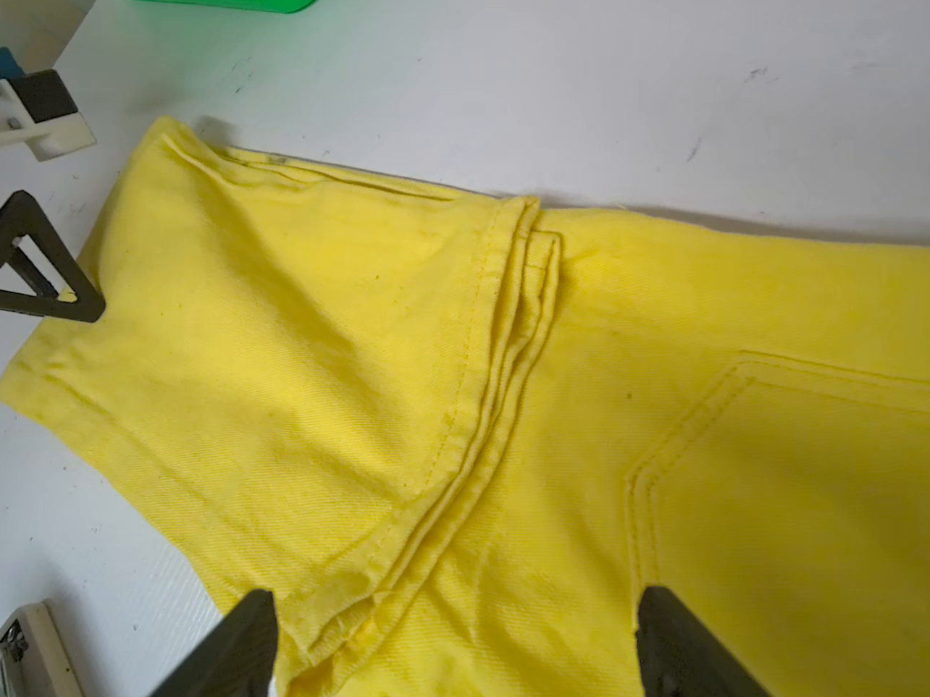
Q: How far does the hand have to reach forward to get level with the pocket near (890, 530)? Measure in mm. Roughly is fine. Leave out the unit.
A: 51
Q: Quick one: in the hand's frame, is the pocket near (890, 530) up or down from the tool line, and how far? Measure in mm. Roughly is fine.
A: 35 down
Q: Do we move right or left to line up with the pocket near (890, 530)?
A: right
